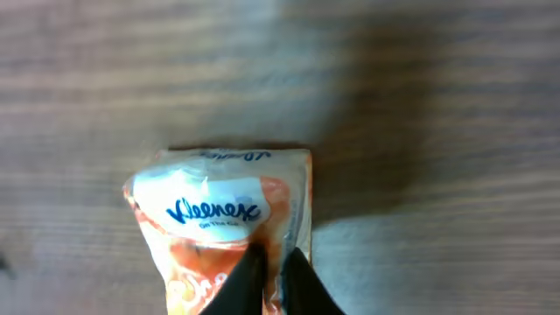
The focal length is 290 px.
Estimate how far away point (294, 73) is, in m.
0.082
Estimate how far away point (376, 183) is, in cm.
9.0
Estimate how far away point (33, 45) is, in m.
0.094
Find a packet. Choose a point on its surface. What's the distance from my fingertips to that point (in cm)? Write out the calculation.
Where the fingertips would meet: at (277, 260), depth ≈ 9.5 cm
Packet: at (219, 199), depth ≈ 7.9 cm
Ahead = object depth − fingertip depth = 7.9 − 9.5 = -1.6 cm
Right of the fingertips ≈ -1.6 cm
Down from the fingertips ≈ -2.3 cm
Straight-line distance = √(ahead² + right² + down²) = √((-1.6)² + (-1.6)² + (-2.3)²) = 3.2 cm
